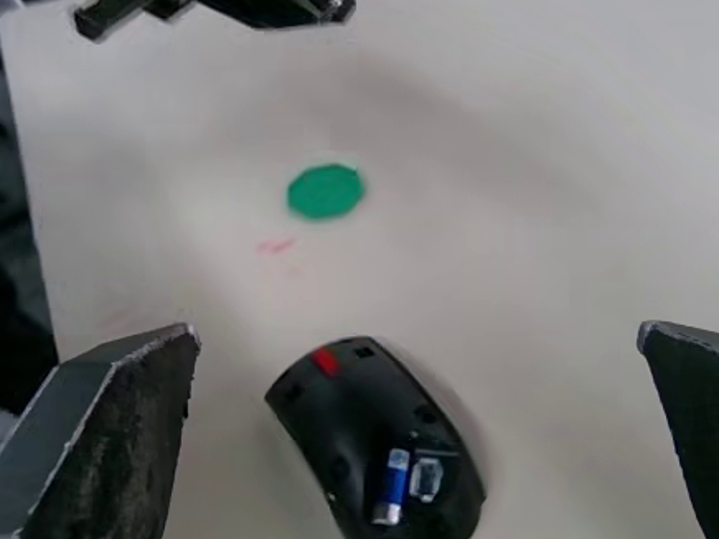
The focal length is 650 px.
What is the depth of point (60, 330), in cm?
34.8
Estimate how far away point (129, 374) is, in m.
0.075
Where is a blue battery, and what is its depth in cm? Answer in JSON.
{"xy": [390, 490], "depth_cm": 23.3}
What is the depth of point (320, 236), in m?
0.359
